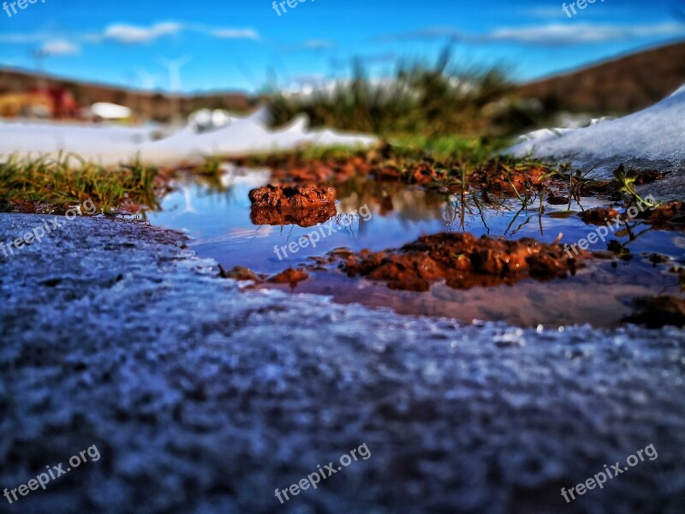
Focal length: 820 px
From this vantage point, how far off is the green grass @ (412, 101) in cm? Answer in JSON.
Answer:
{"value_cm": 332.7}
At what distance from the camera does the point at (54, 385) appear in cm? Answer in JSON.
Answer:
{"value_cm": 107.0}
Could you work out the distance between the green grass @ (412, 101) and the point at (668, 367) in cm? Answer in JSON.
Answer:
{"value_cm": 237.5}
